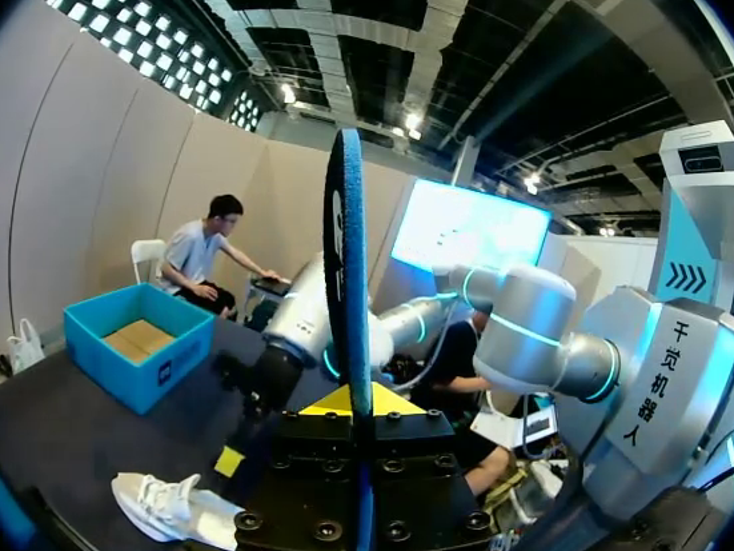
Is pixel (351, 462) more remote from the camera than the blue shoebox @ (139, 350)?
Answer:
No
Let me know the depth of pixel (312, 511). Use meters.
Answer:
0.050 meters
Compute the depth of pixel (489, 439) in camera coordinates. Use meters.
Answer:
1.099 meters
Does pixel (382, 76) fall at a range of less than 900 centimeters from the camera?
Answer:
Yes
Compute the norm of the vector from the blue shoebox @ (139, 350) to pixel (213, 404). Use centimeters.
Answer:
29.4 centimeters
